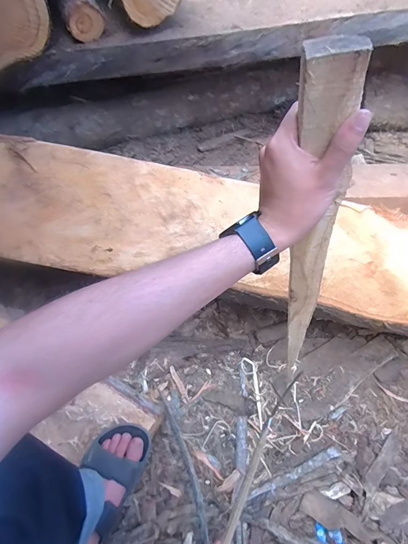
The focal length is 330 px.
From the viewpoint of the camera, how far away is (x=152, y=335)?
0.284m

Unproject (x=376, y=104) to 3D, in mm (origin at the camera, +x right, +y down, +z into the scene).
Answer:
(646, -628, 1235)

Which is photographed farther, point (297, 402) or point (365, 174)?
point (365, 174)

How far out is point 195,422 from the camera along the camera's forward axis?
0.854 meters

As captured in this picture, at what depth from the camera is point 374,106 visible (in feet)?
4.064

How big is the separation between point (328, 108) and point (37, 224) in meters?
0.692

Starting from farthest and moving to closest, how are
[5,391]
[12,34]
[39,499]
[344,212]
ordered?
[12,34]
[344,212]
[39,499]
[5,391]

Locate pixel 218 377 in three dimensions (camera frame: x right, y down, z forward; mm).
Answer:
(40, 289, 900)

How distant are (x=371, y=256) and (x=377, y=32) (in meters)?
0.680

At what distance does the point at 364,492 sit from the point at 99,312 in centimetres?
82.9

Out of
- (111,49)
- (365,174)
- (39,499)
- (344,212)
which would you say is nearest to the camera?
(39,499)

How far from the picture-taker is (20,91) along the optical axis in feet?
3.292

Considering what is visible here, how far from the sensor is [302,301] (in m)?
0.495

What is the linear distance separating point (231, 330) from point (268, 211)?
721 mm

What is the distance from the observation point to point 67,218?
0.755 metres

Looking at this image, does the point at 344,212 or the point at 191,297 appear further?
the point at 344,212

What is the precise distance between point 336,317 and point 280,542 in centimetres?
51.3

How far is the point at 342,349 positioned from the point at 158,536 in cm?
65.6

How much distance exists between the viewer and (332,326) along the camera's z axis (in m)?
0.995

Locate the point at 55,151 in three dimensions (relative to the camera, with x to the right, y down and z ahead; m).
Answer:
(-0.338, -0.276, 0.751)

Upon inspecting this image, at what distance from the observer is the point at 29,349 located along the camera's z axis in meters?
0.244

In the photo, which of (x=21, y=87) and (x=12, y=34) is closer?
(x=12, y=34)

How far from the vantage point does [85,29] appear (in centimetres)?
92.6
